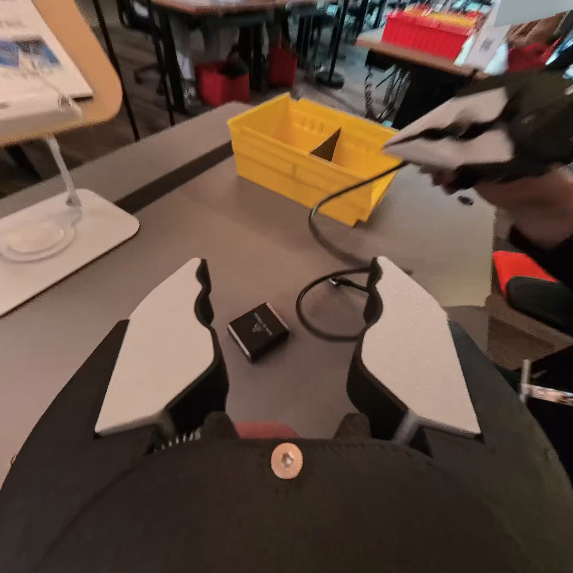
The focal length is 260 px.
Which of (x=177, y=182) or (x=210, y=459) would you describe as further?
(x=177, y=182)

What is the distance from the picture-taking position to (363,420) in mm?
60

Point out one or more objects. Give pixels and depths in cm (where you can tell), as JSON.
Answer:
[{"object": "instruction sheet", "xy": [26, 77], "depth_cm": 26.3}, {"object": "yellow bin", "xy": [309, 158], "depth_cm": 42.0}, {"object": "black ethernet cord", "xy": [300, 307]}, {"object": "small black switch", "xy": [258, 331], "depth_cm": 31.6}]

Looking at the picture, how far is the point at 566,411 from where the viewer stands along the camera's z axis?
0.880 ft

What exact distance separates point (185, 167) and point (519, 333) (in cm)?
162.6

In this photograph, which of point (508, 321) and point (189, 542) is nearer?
point (189, 542)

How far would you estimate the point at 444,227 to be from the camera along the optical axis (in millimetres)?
515

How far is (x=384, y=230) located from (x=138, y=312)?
47.8 centimetres

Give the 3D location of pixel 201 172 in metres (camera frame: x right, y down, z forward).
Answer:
(-0.175, -0.236, 0.533)

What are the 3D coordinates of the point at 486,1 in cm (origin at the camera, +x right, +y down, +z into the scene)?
(272.1, -389.4, 343.1)

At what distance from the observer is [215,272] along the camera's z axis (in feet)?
1.270

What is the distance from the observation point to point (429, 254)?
0.463 metres

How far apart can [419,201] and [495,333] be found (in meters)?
1.100

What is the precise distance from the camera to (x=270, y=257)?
1.366 feet

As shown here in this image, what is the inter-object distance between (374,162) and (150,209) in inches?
18.12

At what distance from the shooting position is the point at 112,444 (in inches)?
2.22

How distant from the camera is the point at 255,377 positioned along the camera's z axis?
1.002ft

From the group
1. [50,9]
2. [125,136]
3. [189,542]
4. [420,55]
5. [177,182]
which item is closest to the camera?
[189,542]
